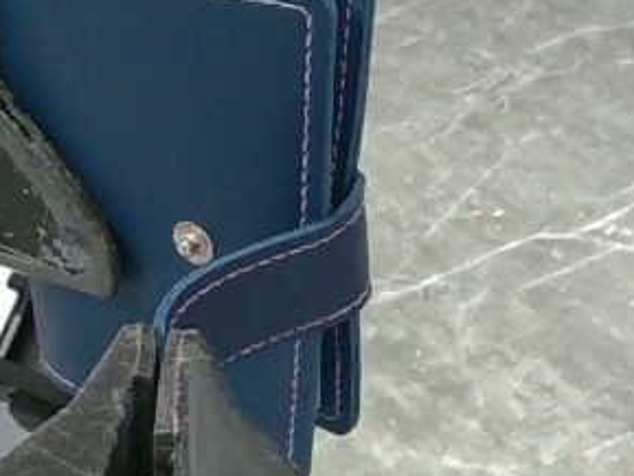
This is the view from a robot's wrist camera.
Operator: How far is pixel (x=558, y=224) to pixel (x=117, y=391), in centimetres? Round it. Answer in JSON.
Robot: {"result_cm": 50}
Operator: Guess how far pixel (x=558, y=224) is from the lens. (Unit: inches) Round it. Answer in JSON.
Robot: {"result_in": 23}
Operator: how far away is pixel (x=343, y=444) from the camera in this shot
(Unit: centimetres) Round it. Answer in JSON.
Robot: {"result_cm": 56}
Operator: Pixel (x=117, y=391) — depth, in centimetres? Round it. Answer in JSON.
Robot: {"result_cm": 11}
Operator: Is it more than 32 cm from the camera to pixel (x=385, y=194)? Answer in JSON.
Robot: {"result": true}
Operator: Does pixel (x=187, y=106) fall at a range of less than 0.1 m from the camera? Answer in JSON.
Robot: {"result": false}
